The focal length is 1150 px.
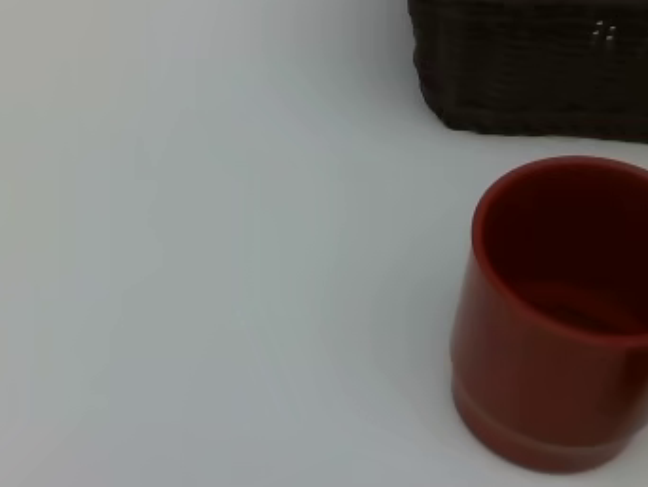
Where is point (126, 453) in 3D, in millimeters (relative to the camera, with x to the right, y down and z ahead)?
(-70, 75, 403)

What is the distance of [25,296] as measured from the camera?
445mm

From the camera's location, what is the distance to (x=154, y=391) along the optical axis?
0.42m

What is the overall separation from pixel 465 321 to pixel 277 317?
84mm

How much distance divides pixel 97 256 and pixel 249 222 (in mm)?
65

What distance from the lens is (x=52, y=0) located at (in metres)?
0.57

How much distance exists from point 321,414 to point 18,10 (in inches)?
10.59

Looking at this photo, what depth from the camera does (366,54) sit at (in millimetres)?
560

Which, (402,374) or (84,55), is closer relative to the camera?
(402,374)

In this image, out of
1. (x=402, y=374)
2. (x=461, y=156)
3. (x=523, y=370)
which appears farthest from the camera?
(x=461, y=156)

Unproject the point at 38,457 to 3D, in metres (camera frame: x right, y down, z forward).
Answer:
(-0.101, 0.076, 0.398)

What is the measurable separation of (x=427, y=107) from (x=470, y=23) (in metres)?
0.07

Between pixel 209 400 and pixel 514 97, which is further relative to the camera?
pixel 514 97

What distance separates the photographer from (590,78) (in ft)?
1.62

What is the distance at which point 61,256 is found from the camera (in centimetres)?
46.0

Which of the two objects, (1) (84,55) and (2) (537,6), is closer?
(2) (537,6)

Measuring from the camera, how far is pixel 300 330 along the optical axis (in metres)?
0.45

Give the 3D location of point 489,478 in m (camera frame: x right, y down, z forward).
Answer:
(0.059, 0.083, 0.412)

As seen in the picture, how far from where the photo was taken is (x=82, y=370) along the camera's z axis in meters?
0.42

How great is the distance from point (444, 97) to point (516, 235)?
0.396ft

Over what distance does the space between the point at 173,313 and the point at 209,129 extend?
106mm

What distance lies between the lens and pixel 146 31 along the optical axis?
558 mm

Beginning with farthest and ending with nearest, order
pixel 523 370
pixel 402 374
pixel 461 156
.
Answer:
pixel 461 156 > pixel 402 374 > pixel 523 370
